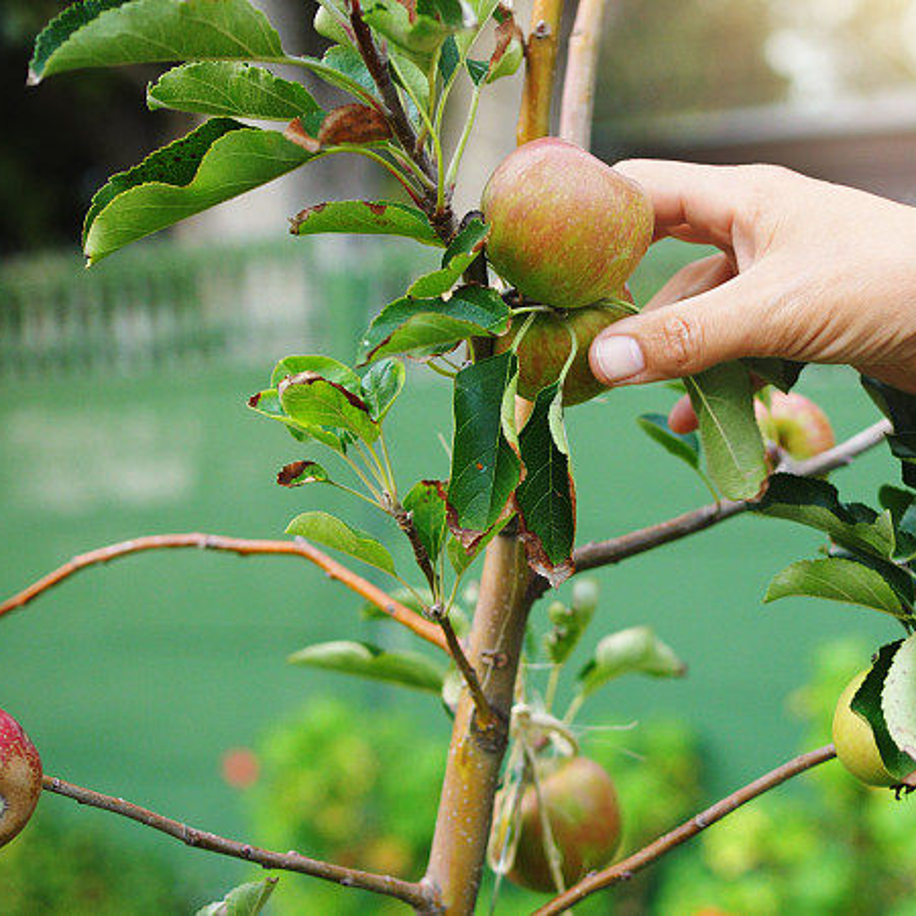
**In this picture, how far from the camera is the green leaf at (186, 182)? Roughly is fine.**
~70 cm

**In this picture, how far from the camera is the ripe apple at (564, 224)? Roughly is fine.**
~69 cm

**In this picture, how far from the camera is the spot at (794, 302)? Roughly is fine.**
~76 cm

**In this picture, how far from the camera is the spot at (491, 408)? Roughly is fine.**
~69 cm

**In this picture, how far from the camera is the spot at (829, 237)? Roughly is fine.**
~79 cm

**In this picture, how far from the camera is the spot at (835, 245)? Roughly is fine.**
~78 cm

